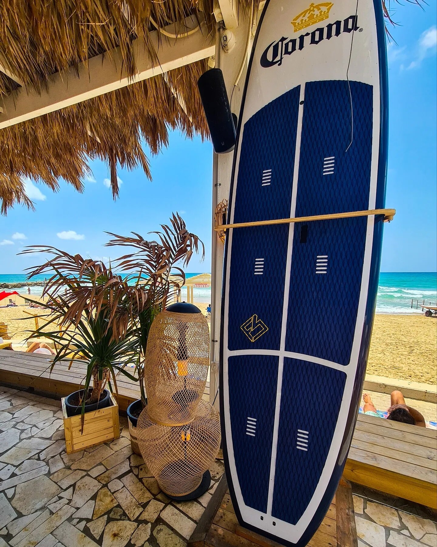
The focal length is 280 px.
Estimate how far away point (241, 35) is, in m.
1.69
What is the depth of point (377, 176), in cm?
122.6
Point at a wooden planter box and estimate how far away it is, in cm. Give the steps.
Location: (92, 427)
Endpoints: (65, 437), (118, 416)
Apparent size = sqrt((118 - 65)^2 + (437 - 416)^2) = 57 px
Actual size: about 38.0 cm
Depth = focal length * actual size / apparent size = 280 * 38.0 / 57 = 186.7 cm
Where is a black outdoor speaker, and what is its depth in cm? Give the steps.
Location: (217, 110)
Endpoints: (209, 70), (225, 151)
Apparent size = sqrt((225 - 209)^2 + (151 - 70)^2) = 83 px
Actual size: about 43.2 cm
Depth = focal length * actual size / apparent size = 280 * 43.2 / 83 = 145.7 cm
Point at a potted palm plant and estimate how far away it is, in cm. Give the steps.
Location: (155, 286)
Endpoints: (133, 449), (174, 214)
Apparent size = sqrt((174 - 133)^2 + (449 - 214)^2) = 239 px
Actual size: about 142.2 cm
Depth = focal length * actual size / apparent size = 280 * 142.2 / 239 = 166.6 cm
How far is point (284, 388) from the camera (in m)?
1.30
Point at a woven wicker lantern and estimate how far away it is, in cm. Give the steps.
Location: (178, 404)
Endpoints: (176, 304), (180, 499)
Apparent size = sqrt((180 - 176)^2 + (499 - 304)^2) = 195 px
Actual size: about 96.7 cm
Depth = focal length * actual size / apparent size = 280 * 96.7 / 195 = 138.9 cm
